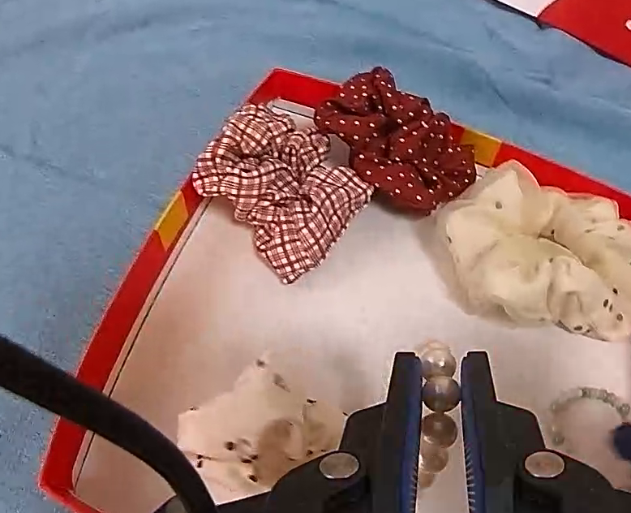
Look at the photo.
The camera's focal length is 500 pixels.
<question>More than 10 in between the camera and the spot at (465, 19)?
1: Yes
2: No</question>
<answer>1</answer>
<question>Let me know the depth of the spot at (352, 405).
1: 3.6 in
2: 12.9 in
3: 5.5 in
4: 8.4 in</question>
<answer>4</answer>
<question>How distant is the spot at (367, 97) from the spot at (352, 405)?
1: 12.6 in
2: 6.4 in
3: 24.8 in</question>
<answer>2</answer>
